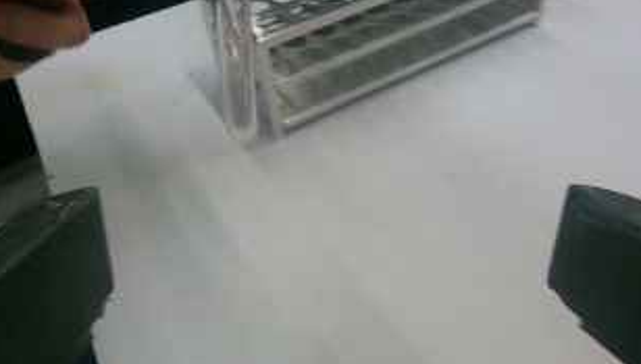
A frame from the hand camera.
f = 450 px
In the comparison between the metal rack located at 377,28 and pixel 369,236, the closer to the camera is pixel 369,236.
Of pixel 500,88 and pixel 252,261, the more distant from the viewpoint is pixel 500,88.
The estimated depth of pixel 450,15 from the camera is 33 cm.
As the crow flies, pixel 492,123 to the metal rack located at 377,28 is 10 cm.
